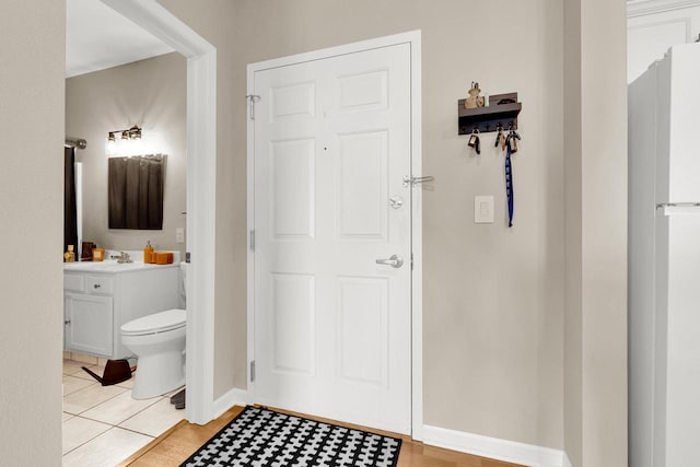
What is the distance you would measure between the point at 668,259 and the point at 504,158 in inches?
28.7

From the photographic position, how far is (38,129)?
77 cm

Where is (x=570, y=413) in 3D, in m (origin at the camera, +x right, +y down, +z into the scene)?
(0.94, 0.77, 1.45)

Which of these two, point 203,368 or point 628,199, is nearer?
point 628,199

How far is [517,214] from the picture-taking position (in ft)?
5.26

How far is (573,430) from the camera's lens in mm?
1409

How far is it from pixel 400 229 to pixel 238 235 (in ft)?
3.33

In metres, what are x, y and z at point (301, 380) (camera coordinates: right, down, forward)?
(-0.28, 0.85, 1.98)

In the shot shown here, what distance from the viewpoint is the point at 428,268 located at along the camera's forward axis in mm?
1738

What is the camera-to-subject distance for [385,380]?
1.80 m

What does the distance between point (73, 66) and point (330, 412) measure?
3.73 m

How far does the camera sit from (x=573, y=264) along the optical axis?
1.42 m

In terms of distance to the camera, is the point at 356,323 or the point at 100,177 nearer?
the point at 356,323

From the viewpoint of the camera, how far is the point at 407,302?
69.4 inches

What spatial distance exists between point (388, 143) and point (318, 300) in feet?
3.11

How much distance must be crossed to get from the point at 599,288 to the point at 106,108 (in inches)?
157

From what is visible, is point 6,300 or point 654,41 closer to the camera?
point 6,300

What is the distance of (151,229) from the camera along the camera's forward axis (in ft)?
9.89

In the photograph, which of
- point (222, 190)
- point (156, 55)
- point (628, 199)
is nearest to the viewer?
point (628, 199)

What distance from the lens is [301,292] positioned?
1982mm

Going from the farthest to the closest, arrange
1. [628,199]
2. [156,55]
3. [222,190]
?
[156,55] > [222,190] > [628,199]

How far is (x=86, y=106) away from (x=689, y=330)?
452 centimetres

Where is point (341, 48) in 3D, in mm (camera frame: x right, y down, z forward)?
(-45, -1016, 1871)
